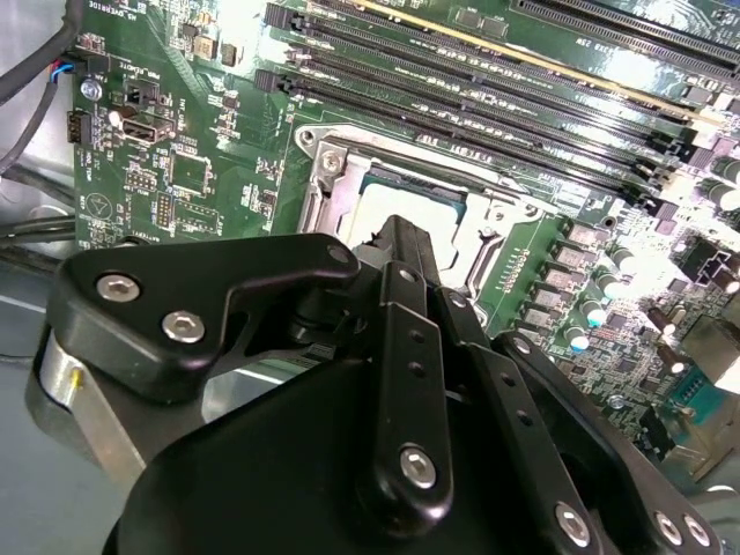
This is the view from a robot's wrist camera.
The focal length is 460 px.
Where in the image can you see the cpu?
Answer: (x=407, y=200)
